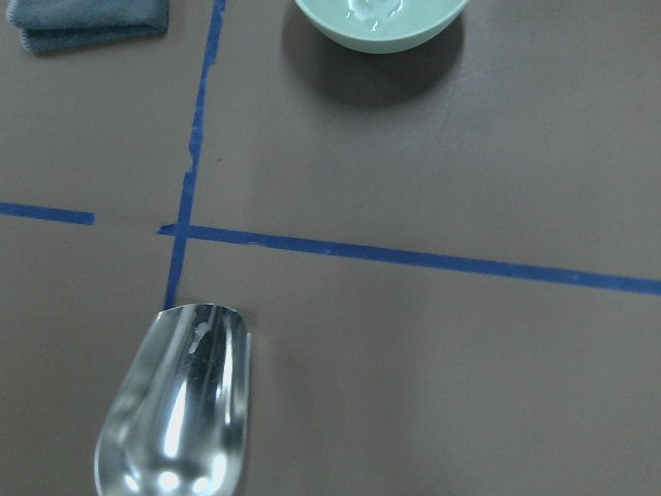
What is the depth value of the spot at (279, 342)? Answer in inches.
13.6
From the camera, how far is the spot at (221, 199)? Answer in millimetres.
360
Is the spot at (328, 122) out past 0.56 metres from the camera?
No.
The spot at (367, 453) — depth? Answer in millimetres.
331
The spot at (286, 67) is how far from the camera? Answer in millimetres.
364
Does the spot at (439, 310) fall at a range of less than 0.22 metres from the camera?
No.
